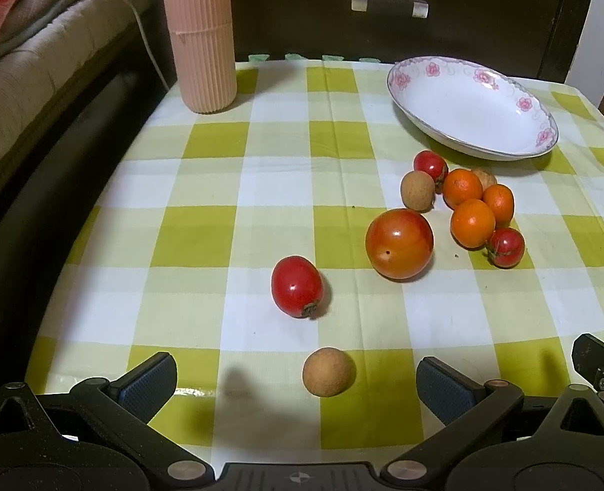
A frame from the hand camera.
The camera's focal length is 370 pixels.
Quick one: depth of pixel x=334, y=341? 8.4 inches.
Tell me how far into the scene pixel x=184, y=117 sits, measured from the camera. 14.0 inches.
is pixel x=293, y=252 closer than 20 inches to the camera Yes.
